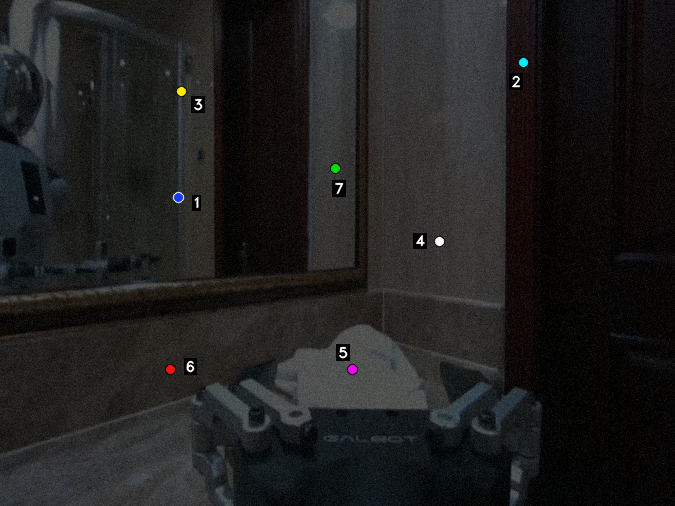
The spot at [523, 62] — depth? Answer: 30.8 in.
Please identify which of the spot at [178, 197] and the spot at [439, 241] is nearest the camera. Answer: The spot at [439, 241].
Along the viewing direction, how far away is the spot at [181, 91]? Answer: 83.1 in.
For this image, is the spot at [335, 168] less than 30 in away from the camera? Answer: No.
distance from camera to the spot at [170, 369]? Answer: 24.7 in.
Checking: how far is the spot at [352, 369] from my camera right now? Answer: 24.3 in.
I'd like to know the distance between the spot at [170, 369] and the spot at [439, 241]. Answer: 27.2 in.
